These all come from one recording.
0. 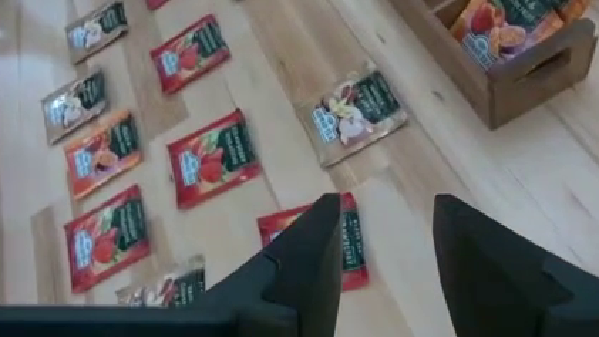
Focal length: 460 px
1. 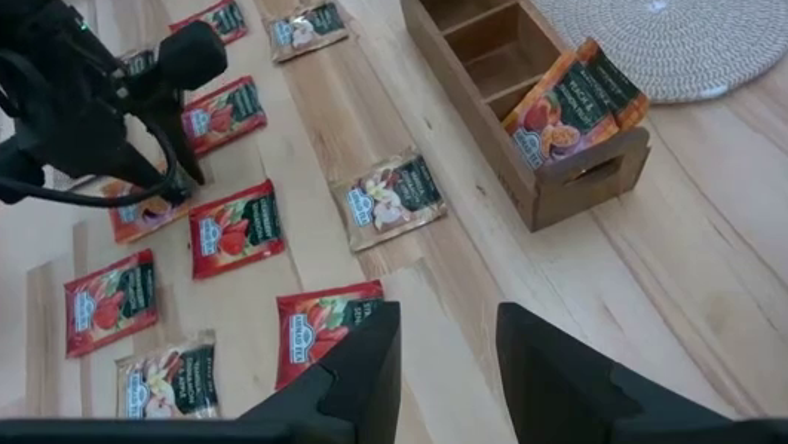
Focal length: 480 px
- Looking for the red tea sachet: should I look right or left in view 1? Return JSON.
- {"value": "left"}
